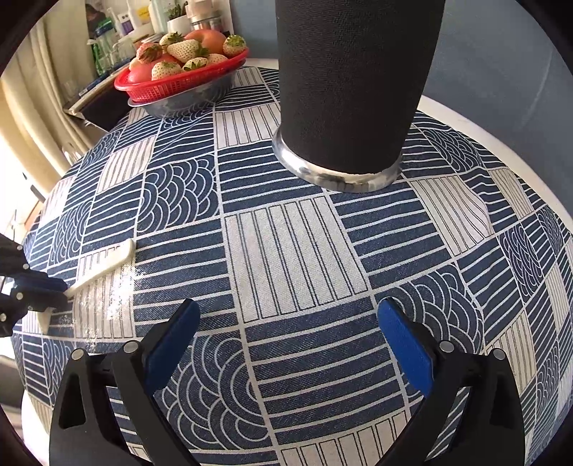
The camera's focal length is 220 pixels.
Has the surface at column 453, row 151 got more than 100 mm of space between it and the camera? Yep
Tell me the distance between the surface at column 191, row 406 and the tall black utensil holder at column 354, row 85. 20 cm
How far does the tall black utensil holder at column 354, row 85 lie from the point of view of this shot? 9 cm
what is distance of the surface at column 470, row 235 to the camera 13 cm
